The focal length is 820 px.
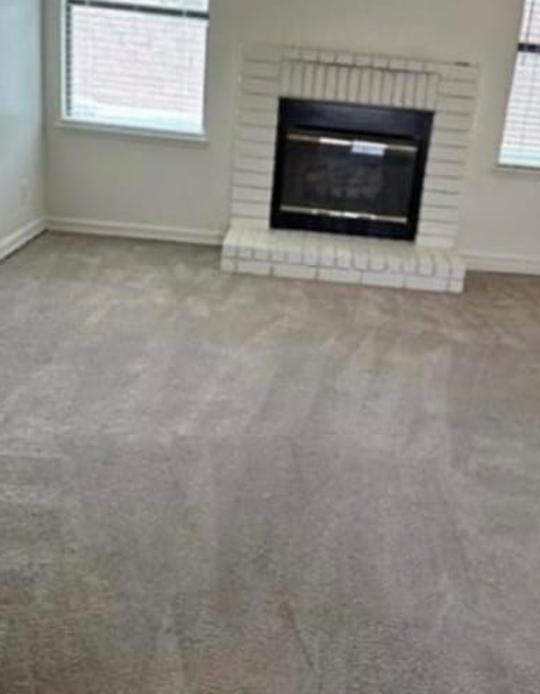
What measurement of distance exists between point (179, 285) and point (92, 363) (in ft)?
3.58

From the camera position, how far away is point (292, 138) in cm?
479

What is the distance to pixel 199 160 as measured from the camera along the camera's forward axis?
193 inches

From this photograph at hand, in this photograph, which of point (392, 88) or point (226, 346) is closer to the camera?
point (226, 346)

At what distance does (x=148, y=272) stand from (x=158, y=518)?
2295 millimetres

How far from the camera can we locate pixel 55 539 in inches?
89.3

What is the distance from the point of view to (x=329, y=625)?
2039 millimetres

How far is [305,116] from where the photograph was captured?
4744 mm

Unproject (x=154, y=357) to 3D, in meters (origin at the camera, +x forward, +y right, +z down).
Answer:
(3.44, -0.48, 0.04)

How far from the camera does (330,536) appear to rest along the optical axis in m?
2.36

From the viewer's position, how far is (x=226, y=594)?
2.11m

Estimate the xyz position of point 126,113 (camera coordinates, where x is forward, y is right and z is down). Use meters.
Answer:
(4.87, -0.86, -1.40)

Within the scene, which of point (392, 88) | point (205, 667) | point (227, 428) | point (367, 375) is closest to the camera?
point (205, 667)

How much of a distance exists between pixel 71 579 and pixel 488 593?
1.07m

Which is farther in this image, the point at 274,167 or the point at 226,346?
the point at 274,167

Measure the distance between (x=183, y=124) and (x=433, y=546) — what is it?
3288 mm

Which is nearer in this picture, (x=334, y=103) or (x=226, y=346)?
(x=226, y=346)

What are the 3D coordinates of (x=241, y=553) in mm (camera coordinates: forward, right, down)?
(2265, -73, 551)

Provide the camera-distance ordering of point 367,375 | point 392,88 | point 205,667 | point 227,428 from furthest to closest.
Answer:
1. point 392,88
2. point 367,375
3. point 227,428
4. point 205,667

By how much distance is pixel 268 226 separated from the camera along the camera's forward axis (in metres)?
4.95

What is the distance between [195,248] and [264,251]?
0.59 m

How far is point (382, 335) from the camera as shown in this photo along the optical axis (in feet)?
12.8

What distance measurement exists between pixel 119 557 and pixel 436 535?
0.90m
